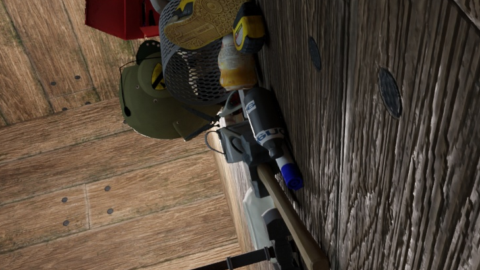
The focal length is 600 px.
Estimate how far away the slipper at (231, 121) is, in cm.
143.5
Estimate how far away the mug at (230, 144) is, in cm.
116.6
